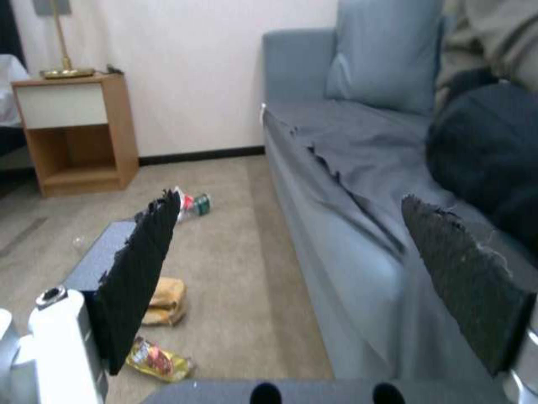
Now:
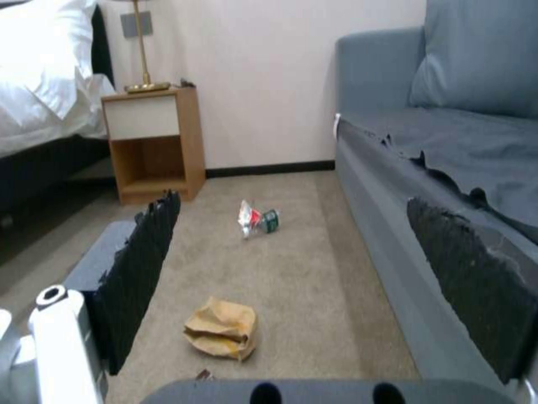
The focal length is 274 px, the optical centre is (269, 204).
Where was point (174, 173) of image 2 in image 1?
[103, 162]
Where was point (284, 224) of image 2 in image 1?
[215, 207]
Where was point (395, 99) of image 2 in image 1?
[314, 91]
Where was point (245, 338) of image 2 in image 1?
[174, 304]
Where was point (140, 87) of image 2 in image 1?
[60, 73]
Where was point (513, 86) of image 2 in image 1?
[394, 87]
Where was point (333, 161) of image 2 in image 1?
[263, 147]
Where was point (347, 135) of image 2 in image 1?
[269, 124]
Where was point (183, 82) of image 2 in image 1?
[110, 69]
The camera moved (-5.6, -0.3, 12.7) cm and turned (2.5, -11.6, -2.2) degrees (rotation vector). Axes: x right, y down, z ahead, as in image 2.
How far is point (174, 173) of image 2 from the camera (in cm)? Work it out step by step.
Match in image 1: (103, 162)
Lens distortion: small, but non-square pixels can throw off triangulation
Depth: about 168.4 cm
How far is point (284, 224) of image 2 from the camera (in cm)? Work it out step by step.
Match in image 1: (215, 207)
Lens distortion: small
Corrected for the turn = (215, 207) rotated by (-2.5, 11.6, 2.2) degrees = (271, 218)
Disparity in x = 271 - 284 = -13 px
Pixels from centre = 271 - 269 = 2 px
Depth = (focal length * move right - pixels from centre * move ahead) / disparity = (274 * (-5.6) - 2 * 12.7) / (-13) = (-1534.4 - 25.4) / (-13) = -1559.8 / (-13) = 120.0 cm
